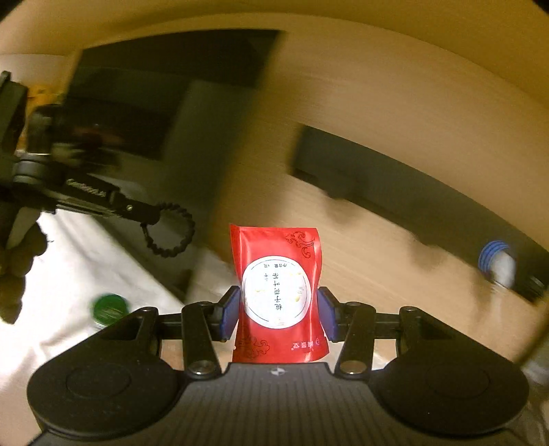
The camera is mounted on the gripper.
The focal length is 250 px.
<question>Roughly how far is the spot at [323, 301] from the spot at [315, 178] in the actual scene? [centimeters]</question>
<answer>30.4 centimeters</answer>
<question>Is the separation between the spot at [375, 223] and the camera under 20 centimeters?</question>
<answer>No</answer>
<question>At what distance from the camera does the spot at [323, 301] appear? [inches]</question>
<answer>4.6 inches</answer>
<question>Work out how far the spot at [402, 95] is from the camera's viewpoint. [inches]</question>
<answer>12.0 inches</answer>
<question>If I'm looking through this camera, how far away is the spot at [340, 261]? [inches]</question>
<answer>16.0 inches</answer>
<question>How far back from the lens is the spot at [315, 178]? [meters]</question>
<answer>0.395 meters</answer>
